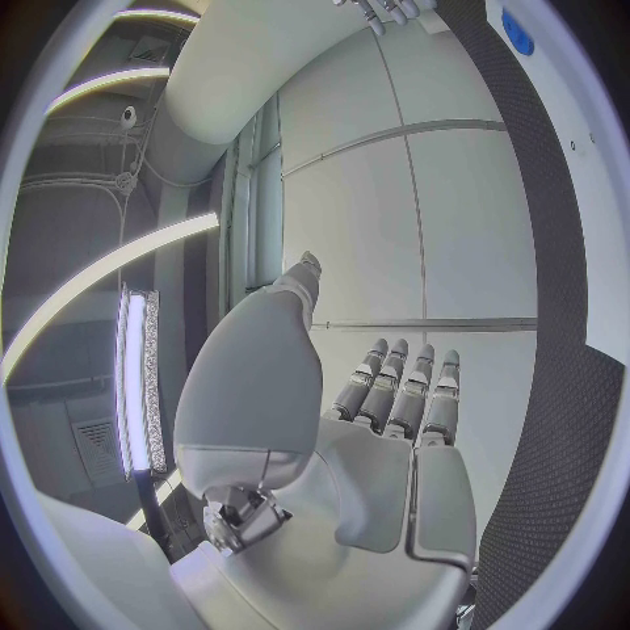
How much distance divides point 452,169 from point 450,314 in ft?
1.893

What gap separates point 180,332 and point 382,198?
2015mm

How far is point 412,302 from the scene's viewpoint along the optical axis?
820 mm

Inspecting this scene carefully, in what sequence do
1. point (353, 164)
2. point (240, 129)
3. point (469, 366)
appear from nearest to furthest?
point (469, 366), point (353, 164), point (240, 129)

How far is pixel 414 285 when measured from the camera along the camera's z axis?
81.0 centimetres

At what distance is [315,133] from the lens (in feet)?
3.551

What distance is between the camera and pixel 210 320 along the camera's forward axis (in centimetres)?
159.7

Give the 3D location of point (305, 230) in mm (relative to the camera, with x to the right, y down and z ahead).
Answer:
(-89, -488, 1217)

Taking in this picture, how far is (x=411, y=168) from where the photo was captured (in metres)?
0.744

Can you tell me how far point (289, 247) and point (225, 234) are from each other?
0.760 metres

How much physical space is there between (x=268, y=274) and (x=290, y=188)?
0.675m

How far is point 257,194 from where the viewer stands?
1.714 m

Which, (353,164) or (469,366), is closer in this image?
(469,366)

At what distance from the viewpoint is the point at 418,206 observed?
753mm

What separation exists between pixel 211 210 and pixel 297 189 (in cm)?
110.0

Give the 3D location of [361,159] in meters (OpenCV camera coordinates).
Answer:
(0.263, -0.755, 0.905)

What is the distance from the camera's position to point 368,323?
3.185 feet

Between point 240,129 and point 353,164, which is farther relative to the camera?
point 240,129

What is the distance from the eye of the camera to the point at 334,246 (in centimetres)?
107.8

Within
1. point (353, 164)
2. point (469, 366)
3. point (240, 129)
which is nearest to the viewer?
point (469, 366)

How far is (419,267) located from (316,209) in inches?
28.68

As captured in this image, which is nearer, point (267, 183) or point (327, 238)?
point (327, 238)

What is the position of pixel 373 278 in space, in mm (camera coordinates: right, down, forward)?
(302, -163, 940)
